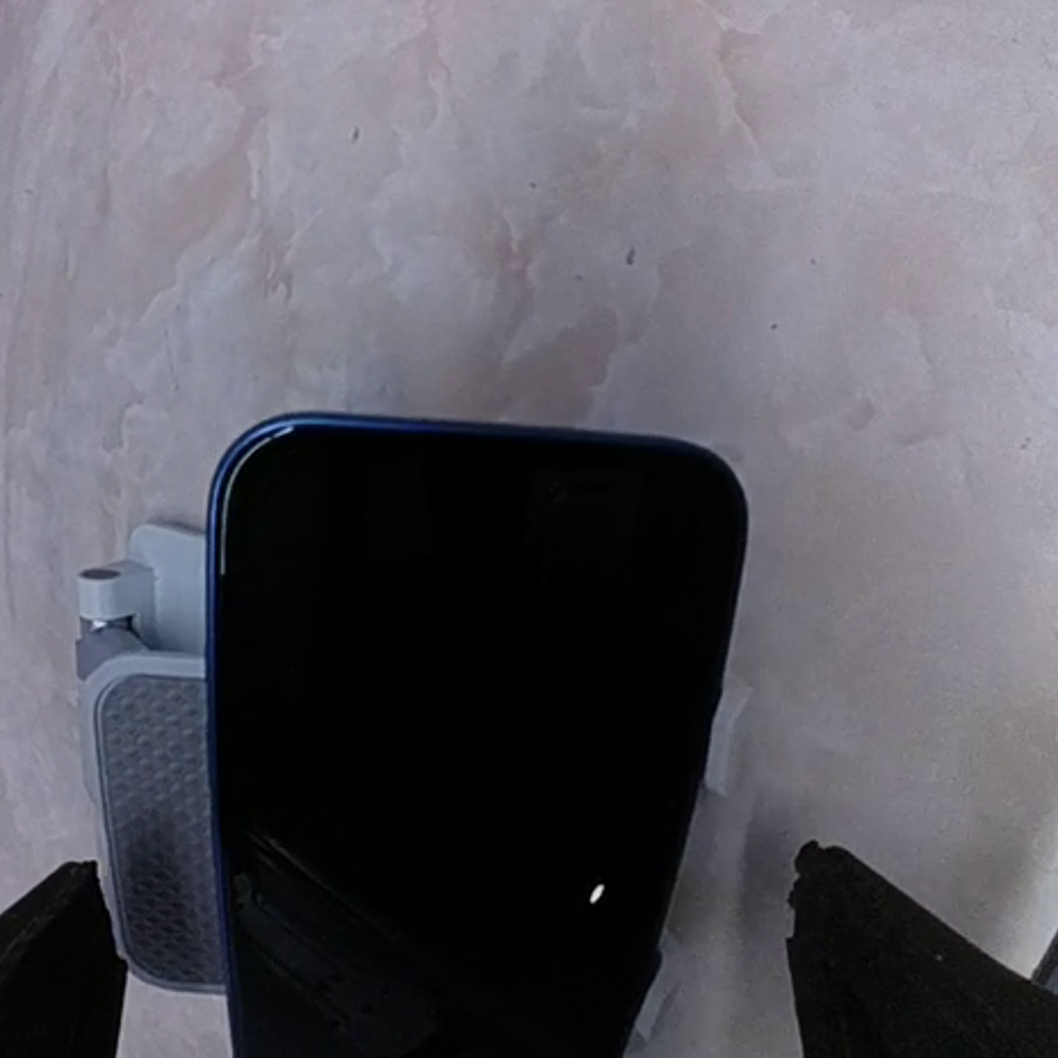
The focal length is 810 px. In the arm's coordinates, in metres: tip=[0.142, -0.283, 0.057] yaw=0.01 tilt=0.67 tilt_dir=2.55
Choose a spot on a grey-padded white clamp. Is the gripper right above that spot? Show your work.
Grey-padded white clamp: at (156, 831)
Where the gripper would land: (497, 871)
Gap right in the image ≈ -0.046 m
Gap up in the image ≈ 0.001 m
Image right, in the arm's axes = (cos(yaw), sin(yaw)) = (cos(0.01), sin(0.01)) = (1.000, 0.010)
Image up, in the arm's axes = (-sin(yaw), cos(yaw)) = (-0.010, 1.000)
Move = gap right × image right + gap up × image up = -0.046 × (1.000, 0.010) + 0.001 × (-0.010, 1.000) = (-0.046, 0.001) m
New position = tip + move = (0.142, -0.283) + (-0.046, 0.001) = (0.096, -0.282) m
Length of the move = √((-0.046)² + 0.001²) = 0.046 m
Lined up (within 0.02 m)? 0.046 ≥ 0.02, so no
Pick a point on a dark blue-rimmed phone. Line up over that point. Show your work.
Dark blue-rimmed phone: at (475, 739)
Where the gripper would land: (497, 871)
Gap right in the image ≈ -0.002 m
Gap up in the image ≈ 0.020 m
Image right, in the arm's axes = (cos(yaw), sin(yaw)) = (cos(0.01), sin(0.01)) = (1.000, 0.010)
Image up, in the arm's axes = (-sin(yaw), cos(yaw)) = (-0.010, 1.000)
Move = gap right × image right + gap up × image up = -0.002 × (1.000, 0.010) + 0.020 × (-0.010, 1.000) = (-0.002, 0.020) m
New position = tip + move = (0.142, -0.283) + (-0.002, 0.020) = (0.140, -0.263) m
Length of the move = √((-0.002)² + 0.020²) = 0.02010 m
Lined up before the move (within 0.02 m)? 0.02010 ≥ 0.02, so no
